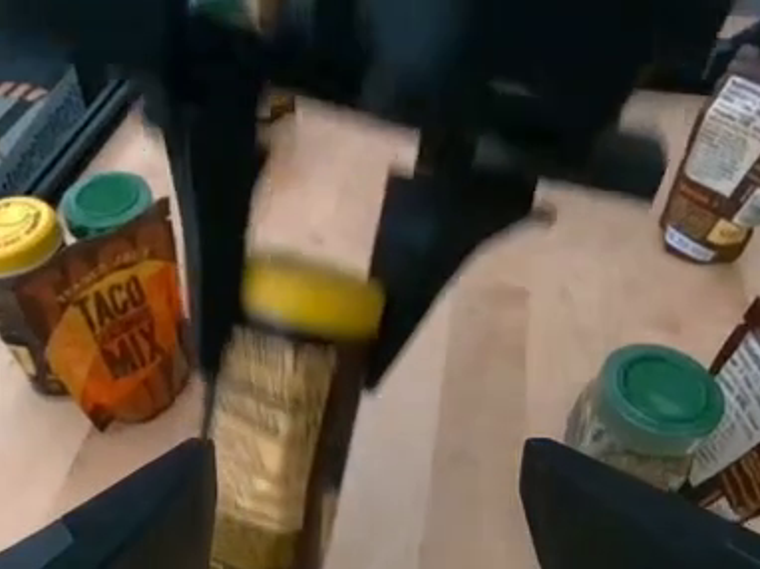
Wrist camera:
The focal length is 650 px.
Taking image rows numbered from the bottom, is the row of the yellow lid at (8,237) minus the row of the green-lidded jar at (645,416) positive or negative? positive
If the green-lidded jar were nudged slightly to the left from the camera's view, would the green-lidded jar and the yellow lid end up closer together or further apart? closer together
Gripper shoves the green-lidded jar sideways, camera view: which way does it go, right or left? right
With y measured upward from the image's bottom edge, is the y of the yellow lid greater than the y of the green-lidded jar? yes
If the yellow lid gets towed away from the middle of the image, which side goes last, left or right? right
